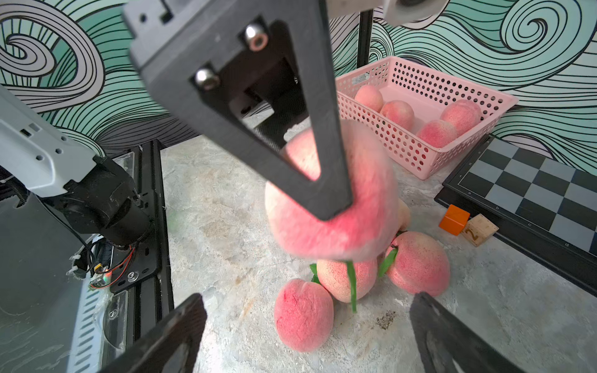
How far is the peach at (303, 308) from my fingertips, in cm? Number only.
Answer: 15.0
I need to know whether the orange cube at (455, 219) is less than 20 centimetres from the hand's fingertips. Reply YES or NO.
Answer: NO.
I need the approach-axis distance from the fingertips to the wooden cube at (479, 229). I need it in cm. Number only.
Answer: 18.9
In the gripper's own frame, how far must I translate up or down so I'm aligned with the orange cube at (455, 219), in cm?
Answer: 10.3 down
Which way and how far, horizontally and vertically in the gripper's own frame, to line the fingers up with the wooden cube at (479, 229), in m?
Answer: 0.258 right / 0.107 down
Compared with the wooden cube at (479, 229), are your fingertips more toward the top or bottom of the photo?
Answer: Bottom.
